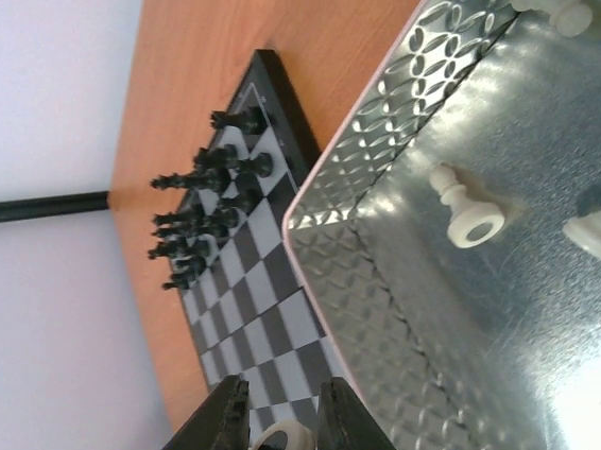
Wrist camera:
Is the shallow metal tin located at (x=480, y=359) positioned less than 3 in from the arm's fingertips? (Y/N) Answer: N.
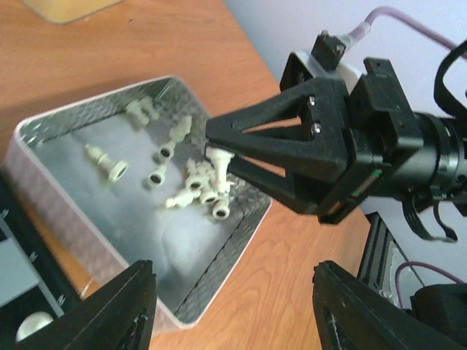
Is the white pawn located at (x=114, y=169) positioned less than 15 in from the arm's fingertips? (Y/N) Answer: Y.
